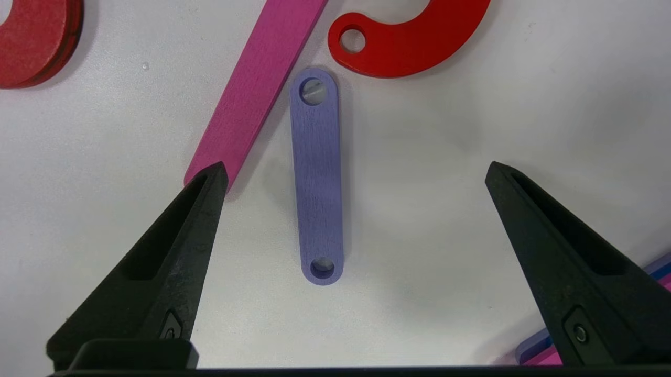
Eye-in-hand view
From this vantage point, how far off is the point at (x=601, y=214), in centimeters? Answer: Its depth is about 13.8 cm.
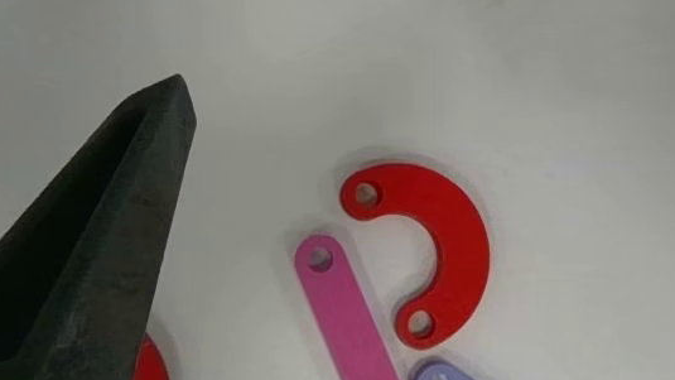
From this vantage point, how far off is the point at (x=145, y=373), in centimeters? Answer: Its depth is about 28.7 cm.
